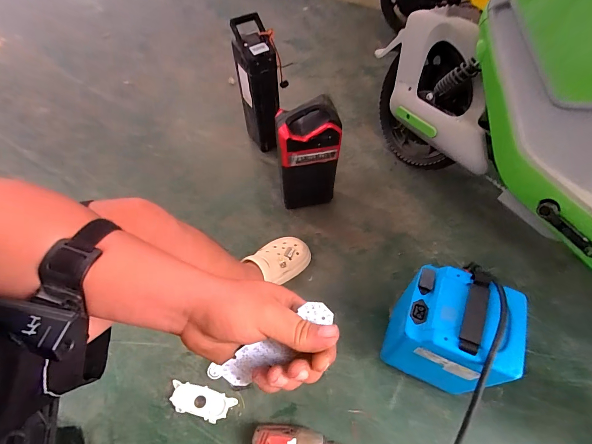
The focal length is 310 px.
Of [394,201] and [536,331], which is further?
[394,201]

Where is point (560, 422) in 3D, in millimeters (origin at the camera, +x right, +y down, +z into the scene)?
(556, 420, 650)

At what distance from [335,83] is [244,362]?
147.8cm

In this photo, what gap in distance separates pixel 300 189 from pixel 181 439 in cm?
65.8

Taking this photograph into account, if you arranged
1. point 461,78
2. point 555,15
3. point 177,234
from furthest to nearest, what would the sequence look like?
point 555,15
point 461,78
point 177,234

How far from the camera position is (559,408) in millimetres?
660

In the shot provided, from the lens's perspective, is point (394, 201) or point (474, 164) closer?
point (474, 164)

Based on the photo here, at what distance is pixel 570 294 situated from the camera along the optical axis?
31.21 inches

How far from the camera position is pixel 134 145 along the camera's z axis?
1.154 metres

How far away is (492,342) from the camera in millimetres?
496

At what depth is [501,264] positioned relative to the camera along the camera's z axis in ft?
2.791

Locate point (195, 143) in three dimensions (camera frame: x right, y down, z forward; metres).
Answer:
(-0.389, -0.305, 1.195)

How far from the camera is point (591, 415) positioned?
650mm

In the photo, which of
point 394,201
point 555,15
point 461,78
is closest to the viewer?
point 461,78

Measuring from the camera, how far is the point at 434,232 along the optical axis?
3.013 feet

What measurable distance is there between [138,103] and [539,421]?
5.389 ft

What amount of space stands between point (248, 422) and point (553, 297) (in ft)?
2.646

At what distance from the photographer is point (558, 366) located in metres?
0.706

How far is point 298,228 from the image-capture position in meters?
0.928

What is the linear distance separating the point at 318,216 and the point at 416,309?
0.453m

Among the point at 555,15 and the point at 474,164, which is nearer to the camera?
the point at 474,164

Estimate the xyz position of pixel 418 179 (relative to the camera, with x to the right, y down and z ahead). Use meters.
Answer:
(0.402, -0.140, 1.016)

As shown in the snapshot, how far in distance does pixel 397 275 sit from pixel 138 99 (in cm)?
127.0
